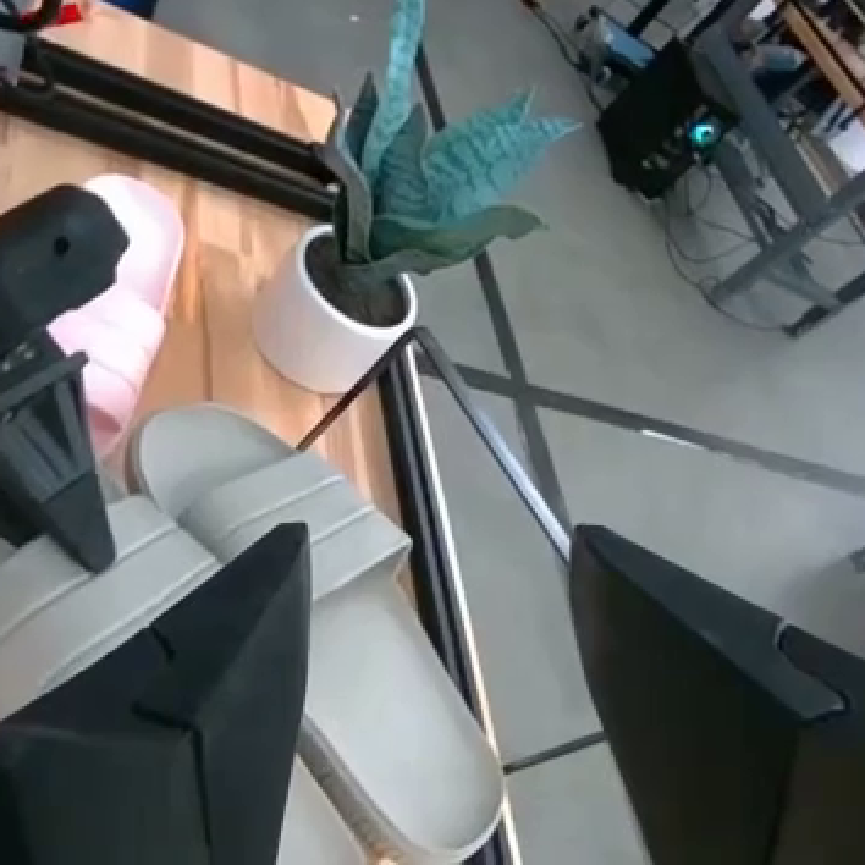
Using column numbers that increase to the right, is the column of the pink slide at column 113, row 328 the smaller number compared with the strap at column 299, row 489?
Yes.
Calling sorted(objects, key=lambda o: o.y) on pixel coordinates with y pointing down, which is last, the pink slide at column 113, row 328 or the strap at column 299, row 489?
The strap.
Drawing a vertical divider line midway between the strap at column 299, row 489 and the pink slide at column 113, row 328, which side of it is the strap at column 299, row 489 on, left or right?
Right.
